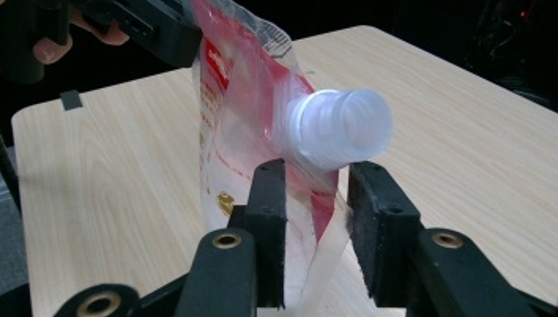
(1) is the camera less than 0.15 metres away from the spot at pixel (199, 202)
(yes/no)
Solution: no
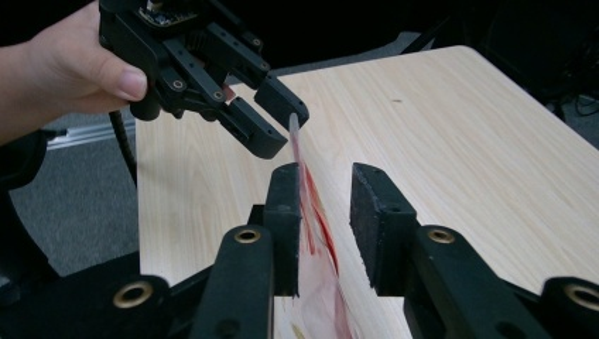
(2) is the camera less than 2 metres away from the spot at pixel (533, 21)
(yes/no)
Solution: yes
